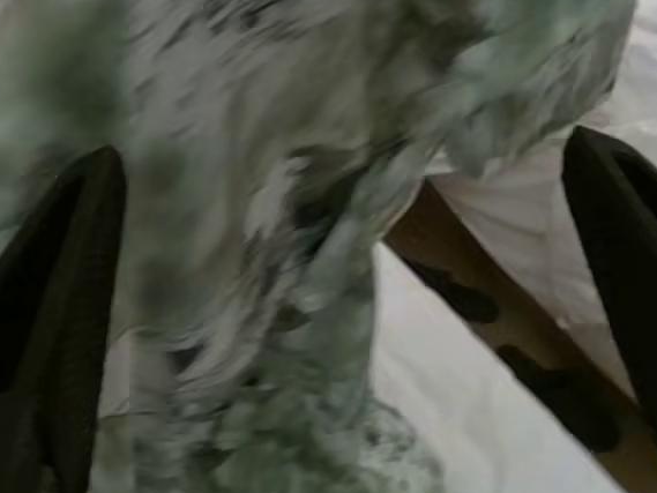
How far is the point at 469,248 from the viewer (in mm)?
1694

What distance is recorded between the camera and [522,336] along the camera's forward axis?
1602 mm

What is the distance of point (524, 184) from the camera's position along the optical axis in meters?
1.234

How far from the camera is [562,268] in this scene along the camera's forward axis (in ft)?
3.871

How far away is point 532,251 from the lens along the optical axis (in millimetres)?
1265

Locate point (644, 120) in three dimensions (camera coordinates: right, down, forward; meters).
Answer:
(0.445, -0.180, 1.082)

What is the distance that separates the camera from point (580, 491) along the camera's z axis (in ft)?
2.403

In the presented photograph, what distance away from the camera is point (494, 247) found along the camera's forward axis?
1341 mm

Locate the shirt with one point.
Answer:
[278, 114]

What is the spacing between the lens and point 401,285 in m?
0.826
